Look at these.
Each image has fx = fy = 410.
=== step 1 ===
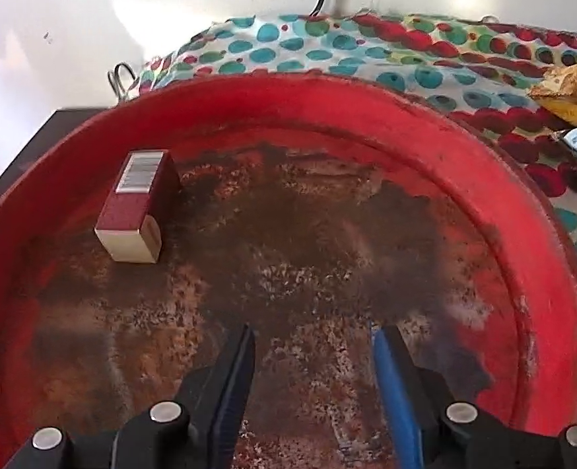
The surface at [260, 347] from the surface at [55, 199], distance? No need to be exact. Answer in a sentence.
The distance is about 17 cm.
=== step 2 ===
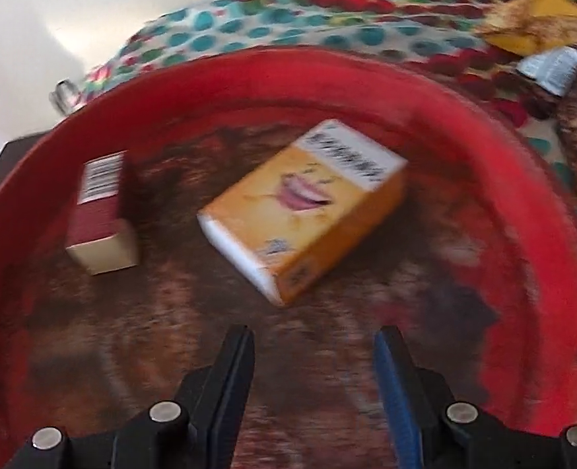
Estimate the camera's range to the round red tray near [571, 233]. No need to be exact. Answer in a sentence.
I'd say 14 cm.
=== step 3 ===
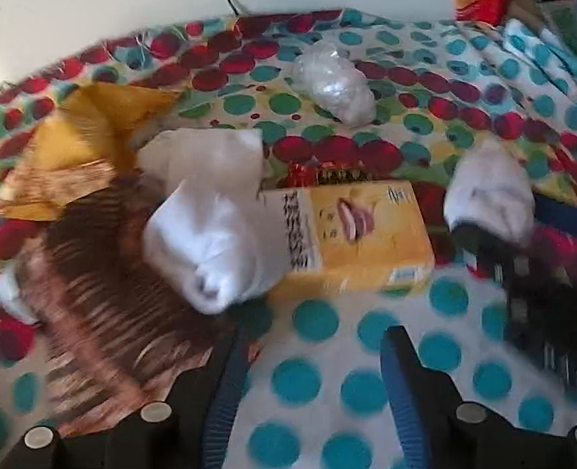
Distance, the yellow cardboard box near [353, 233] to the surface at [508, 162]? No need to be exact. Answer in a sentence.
I'd say 8 cm.
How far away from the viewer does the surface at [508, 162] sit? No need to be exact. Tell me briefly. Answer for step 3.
17 cm.
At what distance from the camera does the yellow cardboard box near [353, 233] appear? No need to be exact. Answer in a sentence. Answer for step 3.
It's roughly 19 cm from the lens.
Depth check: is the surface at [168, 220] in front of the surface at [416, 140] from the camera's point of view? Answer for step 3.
Yep
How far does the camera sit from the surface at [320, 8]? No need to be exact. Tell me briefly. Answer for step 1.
40 cm from the camera.
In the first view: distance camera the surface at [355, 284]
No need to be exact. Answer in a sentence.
Its depth is about 20 cm.
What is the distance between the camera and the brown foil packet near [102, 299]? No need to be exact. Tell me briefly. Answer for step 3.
Somewhere near 14 cm.
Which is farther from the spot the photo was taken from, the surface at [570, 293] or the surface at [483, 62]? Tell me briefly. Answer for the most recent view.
Looks like the surface at [483, 62].
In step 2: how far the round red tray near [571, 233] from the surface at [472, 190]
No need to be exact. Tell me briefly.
Roughly 7 cm in a straight line.
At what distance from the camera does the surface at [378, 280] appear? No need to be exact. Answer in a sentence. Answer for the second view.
Its depth is about 18 cm.
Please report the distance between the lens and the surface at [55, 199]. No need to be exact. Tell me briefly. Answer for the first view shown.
Roughly 24 cm from the viewpoint.
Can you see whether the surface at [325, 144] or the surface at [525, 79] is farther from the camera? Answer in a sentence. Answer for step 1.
That would be the surface at [525, 79].
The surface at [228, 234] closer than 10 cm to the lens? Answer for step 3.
Nope
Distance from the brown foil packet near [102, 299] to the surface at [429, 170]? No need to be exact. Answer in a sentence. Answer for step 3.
It comes to 22 cm.
